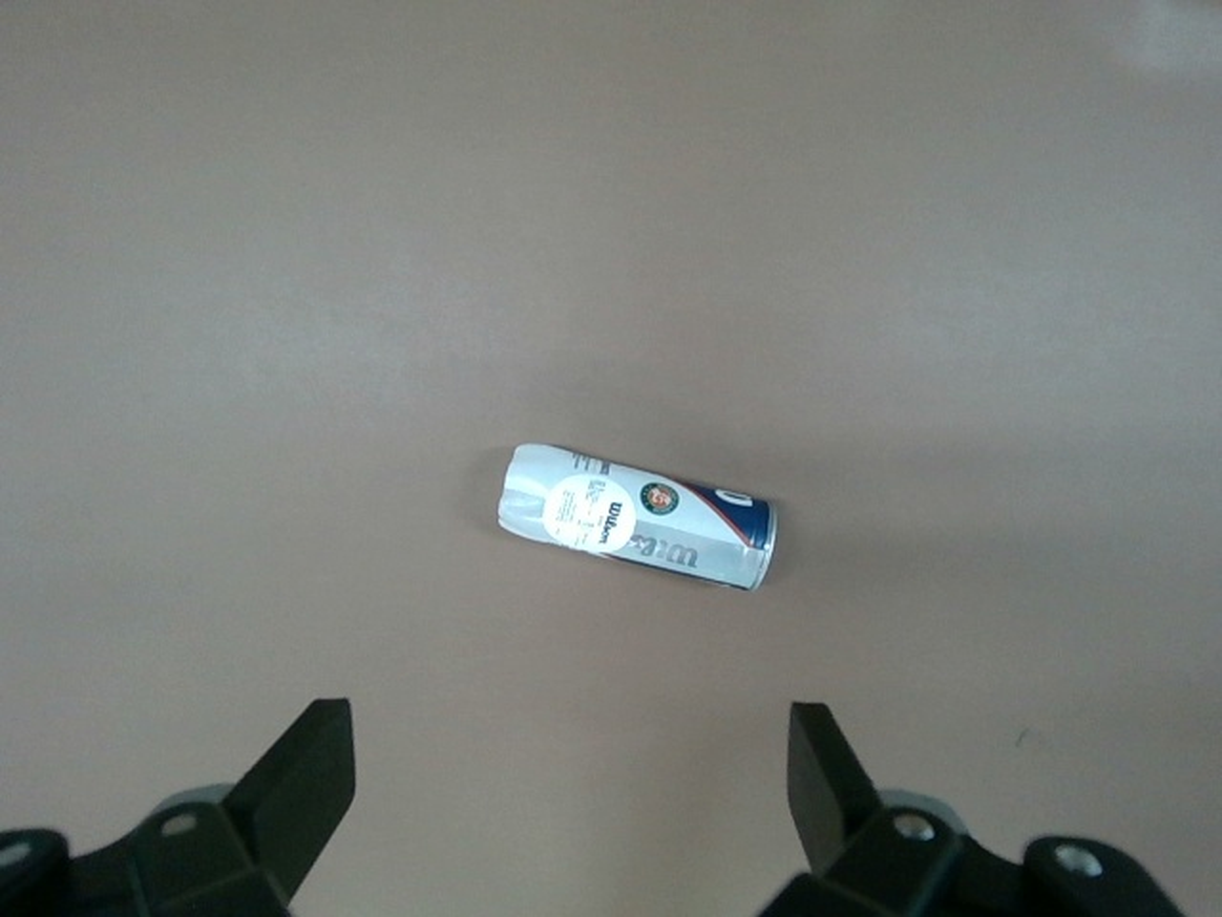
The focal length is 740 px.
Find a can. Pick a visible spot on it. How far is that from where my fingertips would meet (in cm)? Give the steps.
Where the fingertips would meet: pixel (570, 746), depth ~ 16.4 cm
Can: pixel (579, 501), depth ~ 56.3 cm
Forward = object depth - fingertip depth = 56.3 - 16.4 = 39.9 cm
Right of the fingertips ~ -1.8 cm
Down from the fingertips ~ -3.6 cm
Total distance = sqrt(forward**2 + right**2 + down**2) = sqrt(39.9**2 + (-1.8)**2 + (-3.6)**2) = 40.1 cm
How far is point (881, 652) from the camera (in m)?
0.657
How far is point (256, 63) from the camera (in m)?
0.587
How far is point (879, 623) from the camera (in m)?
0.654
